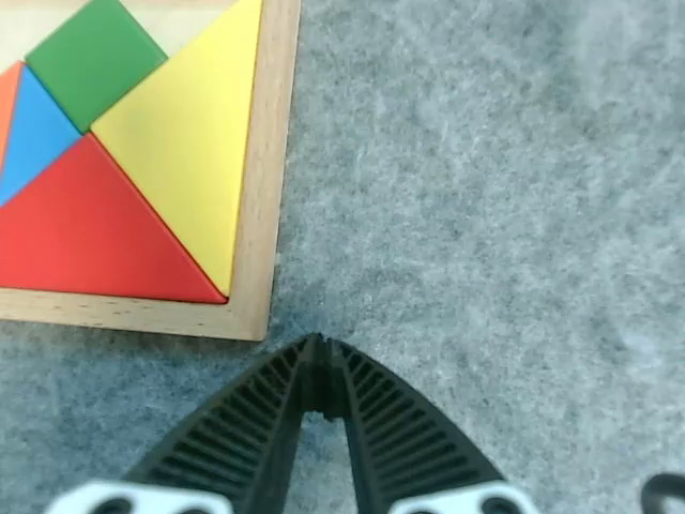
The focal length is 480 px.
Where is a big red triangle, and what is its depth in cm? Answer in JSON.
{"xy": [79, 232], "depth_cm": 14.0}
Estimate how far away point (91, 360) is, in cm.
14.4
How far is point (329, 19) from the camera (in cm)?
15.4
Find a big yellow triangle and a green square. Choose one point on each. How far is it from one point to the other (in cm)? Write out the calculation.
Big yellow triangle: at (174, 133), depth ≈ 14.2 cm
Green square: at (96, 58), depth ≈ 14.8 cm
Gap across the image ≈ 3.6 cm
Depth gap = 14.8 - 14.2 = 0.6 cm
Straight-line distance = √(gap across the image² + depth gap²) = √(3.6² + 0.6²) = 3.6 cm
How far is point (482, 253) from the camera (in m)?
0.138
